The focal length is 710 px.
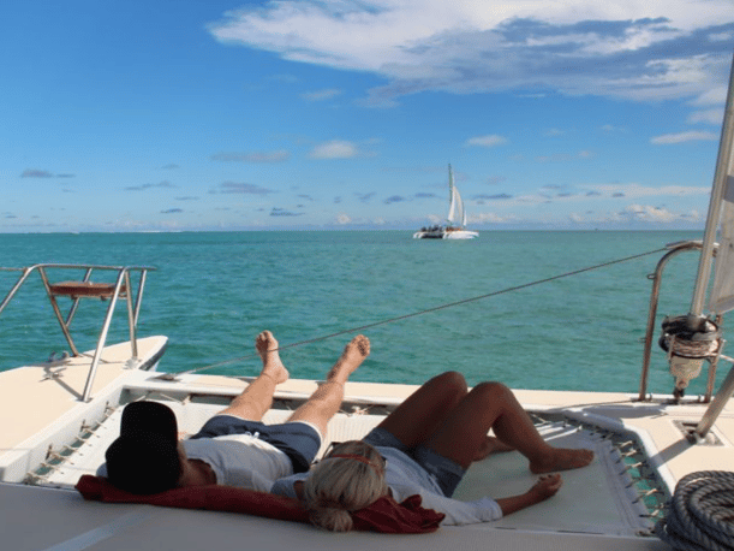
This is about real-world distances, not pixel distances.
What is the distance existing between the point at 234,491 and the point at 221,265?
30.3 meters

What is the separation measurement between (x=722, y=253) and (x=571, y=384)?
247 inches

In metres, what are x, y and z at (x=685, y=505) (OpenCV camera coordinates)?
(0.71, 0.51, 1.57)

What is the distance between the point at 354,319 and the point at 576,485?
11111 millimetres

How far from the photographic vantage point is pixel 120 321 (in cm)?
1189

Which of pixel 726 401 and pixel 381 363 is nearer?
pixel 726 401

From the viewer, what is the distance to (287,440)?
100 inches

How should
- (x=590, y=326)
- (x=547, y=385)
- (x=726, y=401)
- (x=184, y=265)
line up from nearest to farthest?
(x=726, y=401) → (x=547, y=385) → (x=590, y=326) → (x=184, y=265)

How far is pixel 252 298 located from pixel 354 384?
43.1ft

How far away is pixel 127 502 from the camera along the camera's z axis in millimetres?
1748

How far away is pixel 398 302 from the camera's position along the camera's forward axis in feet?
54.6

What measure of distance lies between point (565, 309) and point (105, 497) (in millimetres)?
13568

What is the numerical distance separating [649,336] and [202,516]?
2313 millimetres

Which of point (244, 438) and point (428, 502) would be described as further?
point (244, 438)

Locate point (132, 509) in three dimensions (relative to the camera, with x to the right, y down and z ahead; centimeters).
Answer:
(-55, 55, 170)

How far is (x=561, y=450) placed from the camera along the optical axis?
2.59 metres

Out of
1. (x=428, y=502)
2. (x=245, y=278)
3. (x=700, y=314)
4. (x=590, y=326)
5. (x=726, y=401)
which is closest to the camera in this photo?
(x=428, y=502)

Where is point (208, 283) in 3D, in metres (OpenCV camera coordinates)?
(-4.62, 0.23, 20.87)

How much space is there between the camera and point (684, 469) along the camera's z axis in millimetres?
2417

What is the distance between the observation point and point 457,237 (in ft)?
212

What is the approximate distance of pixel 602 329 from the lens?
12121 mm

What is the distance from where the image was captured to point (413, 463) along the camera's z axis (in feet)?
7.33
